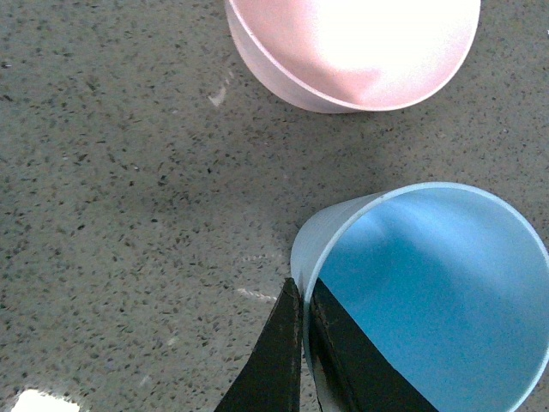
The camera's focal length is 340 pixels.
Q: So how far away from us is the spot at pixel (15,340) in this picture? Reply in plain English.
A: The spot at pixel (15,340) has a depth from the camera of 5.4 in.
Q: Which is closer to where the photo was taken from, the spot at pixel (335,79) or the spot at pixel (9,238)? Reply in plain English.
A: Checking the spot at pixel (335,79) against the spot at pixel (9,238), the one with less depth is the spot at pixel (9,238).
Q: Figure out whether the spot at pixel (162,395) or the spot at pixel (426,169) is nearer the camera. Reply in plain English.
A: Between the spot at pixel (426,169) and the spot at pixel (162,395), the one closer to the camera is the spot at pixel (162,395).
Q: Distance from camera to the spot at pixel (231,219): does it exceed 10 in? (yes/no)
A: No.
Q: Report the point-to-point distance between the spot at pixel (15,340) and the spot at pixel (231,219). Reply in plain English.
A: As the crow flies, the spot at pixel (15,340) to the spot at pixel (231,219) is 3.9 in.
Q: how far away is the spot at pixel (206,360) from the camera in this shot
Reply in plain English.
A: The range from the camera to the spot at pixel (206,360) is 6.2 in.
